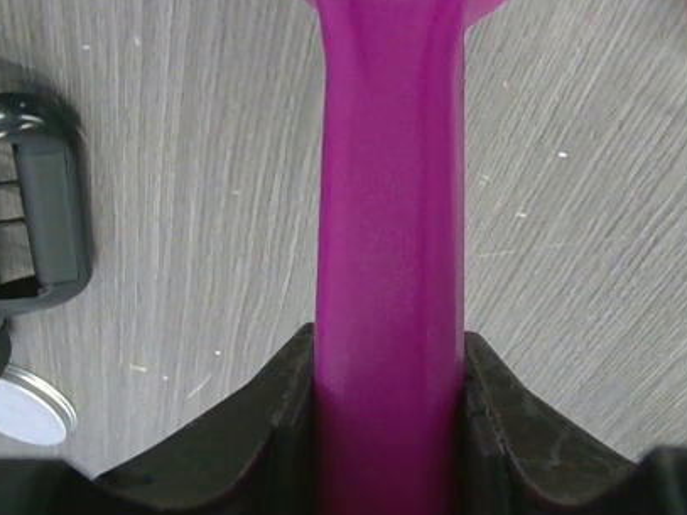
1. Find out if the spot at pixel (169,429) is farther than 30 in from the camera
No.
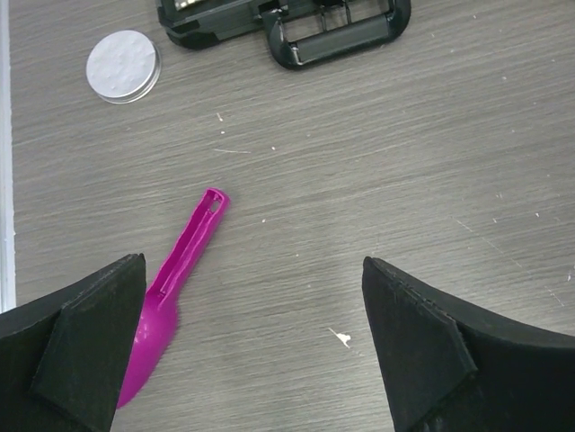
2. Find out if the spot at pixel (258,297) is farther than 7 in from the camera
Yes.
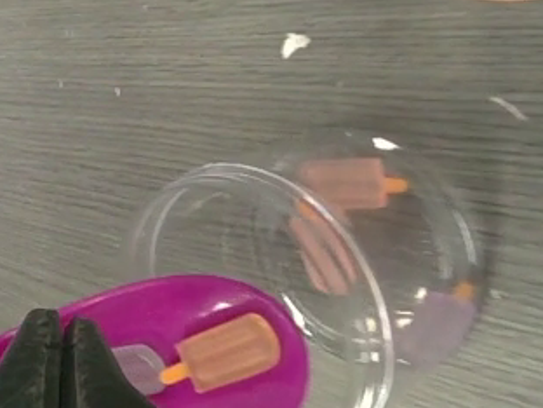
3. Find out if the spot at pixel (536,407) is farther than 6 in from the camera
Yes.
